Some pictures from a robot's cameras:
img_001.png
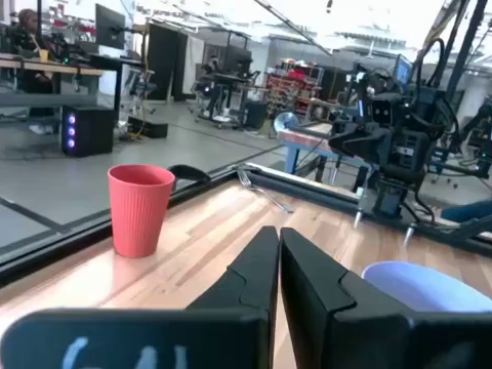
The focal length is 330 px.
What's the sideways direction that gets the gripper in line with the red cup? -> left
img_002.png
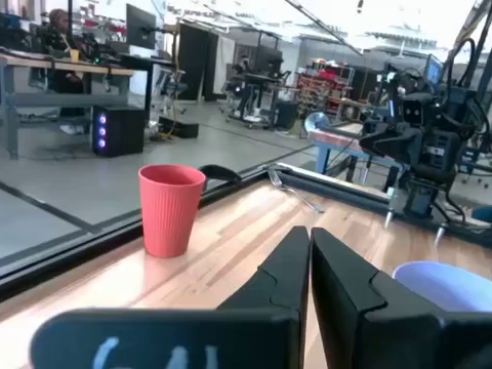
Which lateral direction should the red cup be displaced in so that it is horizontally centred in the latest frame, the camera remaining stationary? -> right
